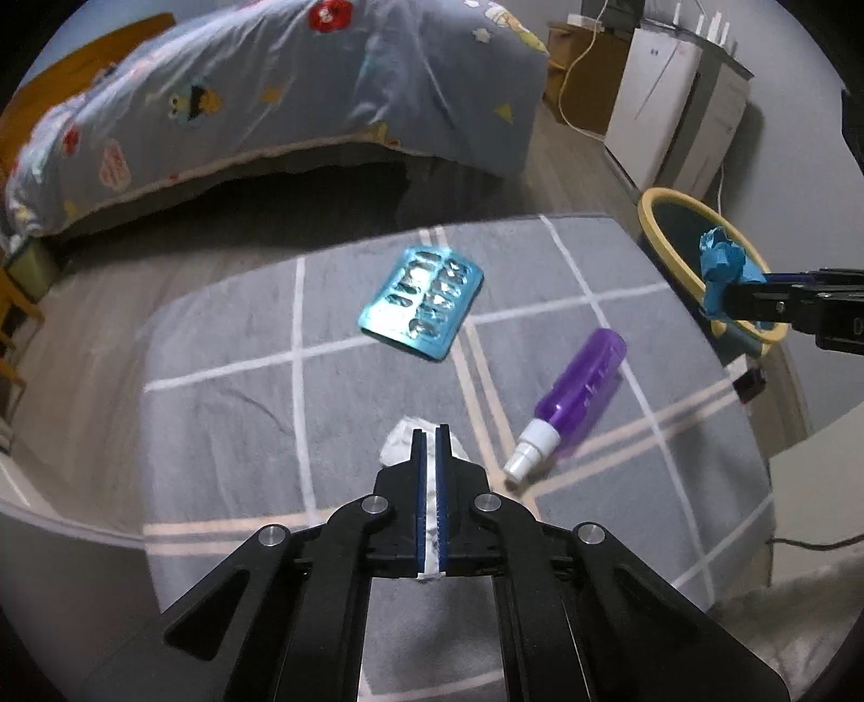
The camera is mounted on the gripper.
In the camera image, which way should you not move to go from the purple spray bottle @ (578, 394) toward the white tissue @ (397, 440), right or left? right
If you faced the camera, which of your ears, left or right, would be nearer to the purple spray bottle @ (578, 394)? left
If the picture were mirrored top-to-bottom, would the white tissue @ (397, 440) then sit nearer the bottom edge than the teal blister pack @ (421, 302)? no
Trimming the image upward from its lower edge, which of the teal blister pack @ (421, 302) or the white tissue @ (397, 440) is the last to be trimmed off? the teal blister pack
